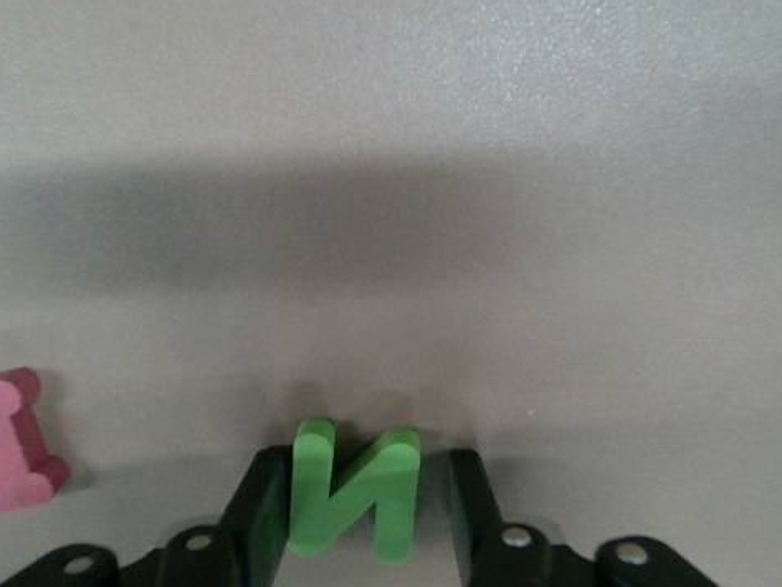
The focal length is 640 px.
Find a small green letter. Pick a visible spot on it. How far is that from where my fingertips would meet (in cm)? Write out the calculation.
Where the fingertips would meet: pixel (367, 482), depth ≈ 16.4 cm
Small green letter: pixel (382, 477), depth ≈ 14.7 cm
Forward = object depth - fingertip depth = 14.7 - 16.4 = -1.7 cm
Right of the fingertips ≈ 0.5 cm
Down from the fingertips ≈ -0.7 cm
Straight-line distance = √(forward² + right² + down²) = √((-1.7)² + 0.5² + (-0.7)²) = 1.9 cm
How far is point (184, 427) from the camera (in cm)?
15.4
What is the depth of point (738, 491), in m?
0.153
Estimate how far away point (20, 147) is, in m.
0.143
